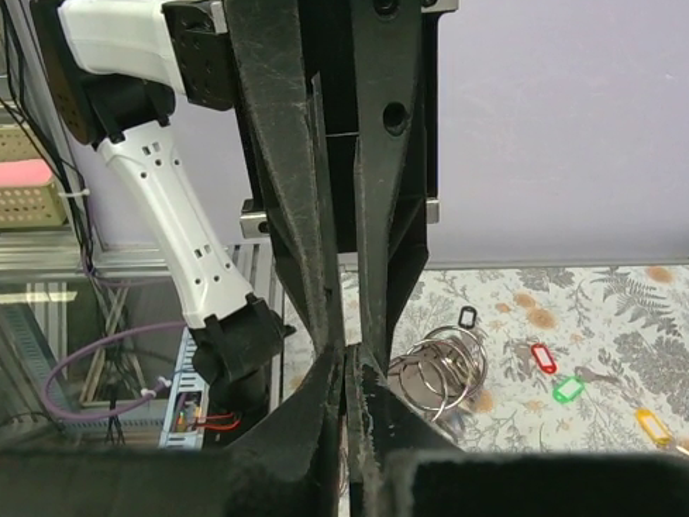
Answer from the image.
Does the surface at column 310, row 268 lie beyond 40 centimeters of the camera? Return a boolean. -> false
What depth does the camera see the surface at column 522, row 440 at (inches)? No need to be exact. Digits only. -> 24
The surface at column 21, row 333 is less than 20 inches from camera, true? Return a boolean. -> false
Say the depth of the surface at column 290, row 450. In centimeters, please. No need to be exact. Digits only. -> 8
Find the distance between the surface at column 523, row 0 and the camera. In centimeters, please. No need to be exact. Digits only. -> 68
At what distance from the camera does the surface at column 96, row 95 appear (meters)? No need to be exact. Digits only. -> 0.47
